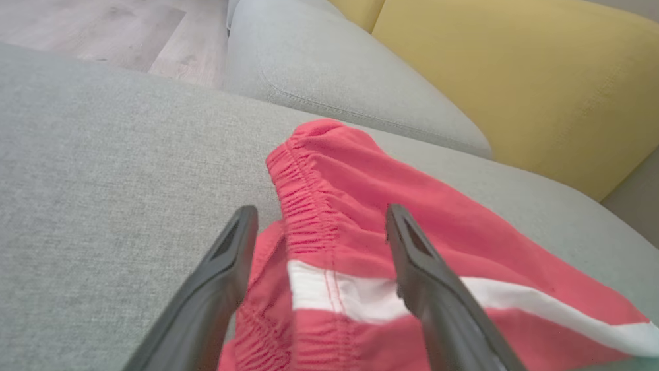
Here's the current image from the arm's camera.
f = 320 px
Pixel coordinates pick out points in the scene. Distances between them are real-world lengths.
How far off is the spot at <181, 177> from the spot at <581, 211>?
About 51.2 cm.
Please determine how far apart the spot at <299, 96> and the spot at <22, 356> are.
About 49.1 cm.
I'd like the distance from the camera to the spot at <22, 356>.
Looks like 10.1 cm.
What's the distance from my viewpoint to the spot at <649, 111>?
Somewhere near 64.7 cm.
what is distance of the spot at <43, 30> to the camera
I'd estimate 108.5 cm.
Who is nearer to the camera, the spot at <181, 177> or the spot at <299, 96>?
Going with the spot at <181, 177>.
